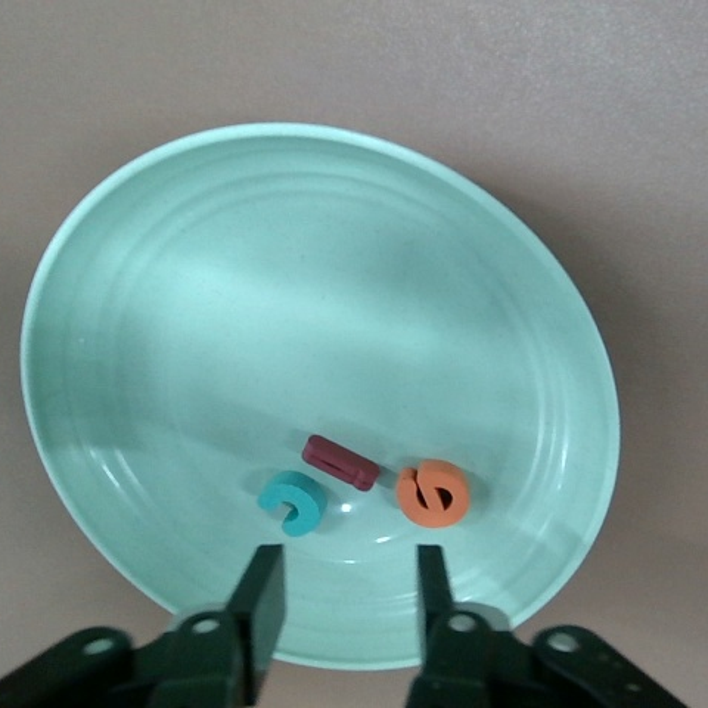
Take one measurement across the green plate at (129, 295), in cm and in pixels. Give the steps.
Actual span ≈ 19.3 cm
Edges: (37, 273), (604, 515)
Span in the image = √((604 - 37)² + (515 - 273)²) = 616 px
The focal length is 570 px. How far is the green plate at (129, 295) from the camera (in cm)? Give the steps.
Depth = focal length × actual span / span in the image = 570 × 19.3 / 616 = 17.9 cm
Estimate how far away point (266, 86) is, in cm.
17.2
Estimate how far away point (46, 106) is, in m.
0.186
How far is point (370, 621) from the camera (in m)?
0.224
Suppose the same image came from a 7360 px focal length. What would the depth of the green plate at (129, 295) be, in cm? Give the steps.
Depth = focal length × actual span / span in the image = 7360 × 19.3 / 616 = 230.6 cm
